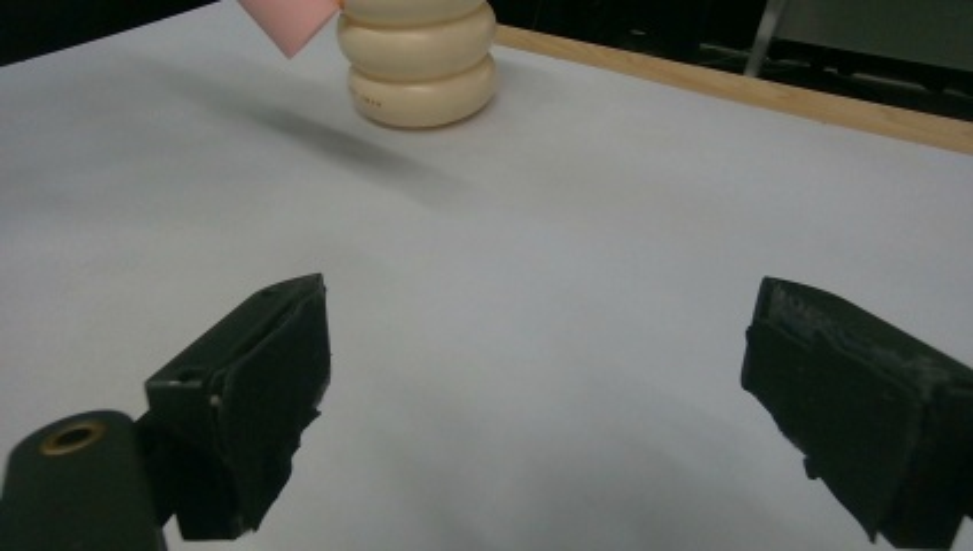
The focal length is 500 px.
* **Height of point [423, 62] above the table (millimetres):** 47
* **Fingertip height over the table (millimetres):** 79
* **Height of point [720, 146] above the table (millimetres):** 0
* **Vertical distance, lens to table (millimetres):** 163
